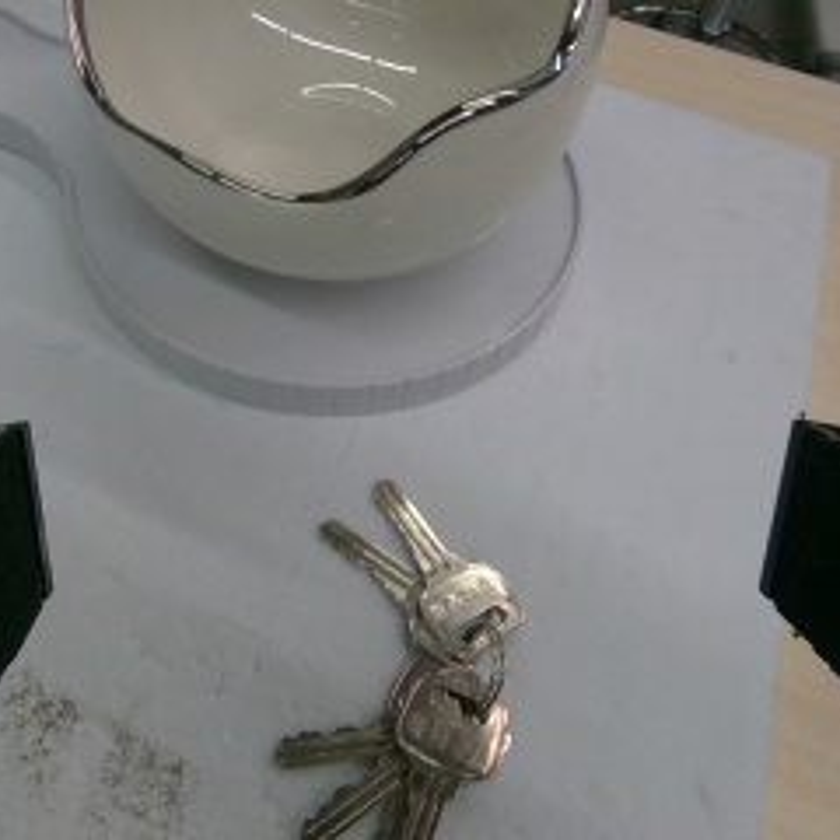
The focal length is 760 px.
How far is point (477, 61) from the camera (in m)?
0.220
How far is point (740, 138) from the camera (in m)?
0.293
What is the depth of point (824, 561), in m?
0.084
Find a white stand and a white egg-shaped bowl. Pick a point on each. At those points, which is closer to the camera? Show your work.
White stand: pixel (309, 348), depth ~ 21.6 cm
White egg-shaped bowl: pixel (334, 131), depth ~ 24.7 cm
Depths: 21.6 < 24.7
Closer: white stand
